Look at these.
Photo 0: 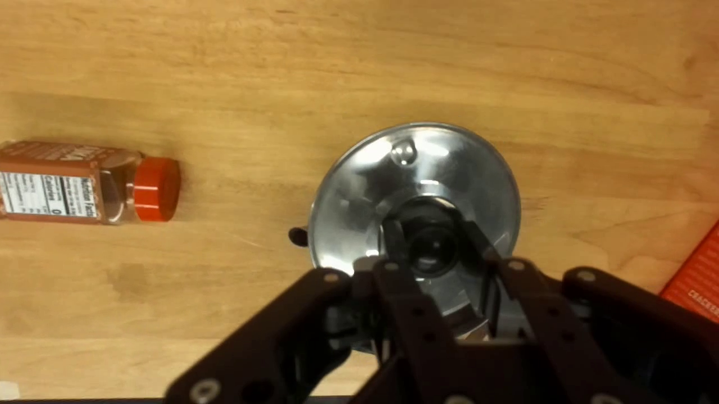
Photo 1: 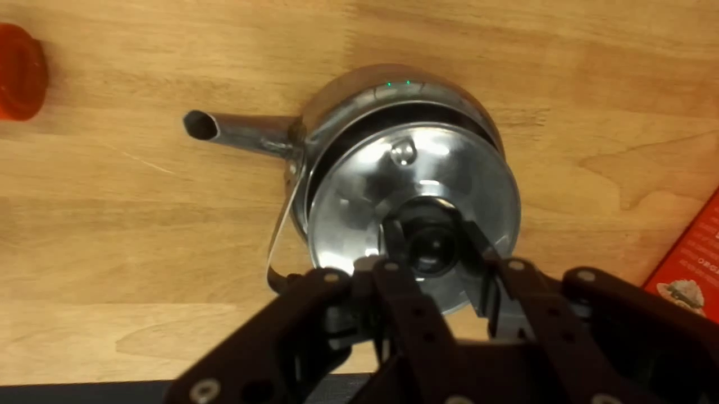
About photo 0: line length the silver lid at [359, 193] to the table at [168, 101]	176 millimeters.
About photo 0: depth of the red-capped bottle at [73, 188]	248 millimeters.
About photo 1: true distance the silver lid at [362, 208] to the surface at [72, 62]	172 millimeters.
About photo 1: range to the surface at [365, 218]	173 millimeters.
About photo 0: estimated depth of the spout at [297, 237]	324 millimeters.
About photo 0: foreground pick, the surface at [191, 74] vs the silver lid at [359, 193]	The silver lid at [359, 193].
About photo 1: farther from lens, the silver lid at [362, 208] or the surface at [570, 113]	The surface at [570, 113].
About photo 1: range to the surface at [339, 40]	226 millimeters.
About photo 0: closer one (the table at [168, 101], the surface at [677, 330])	The surface at [677, 330].
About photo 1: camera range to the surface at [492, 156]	172 millimeters.
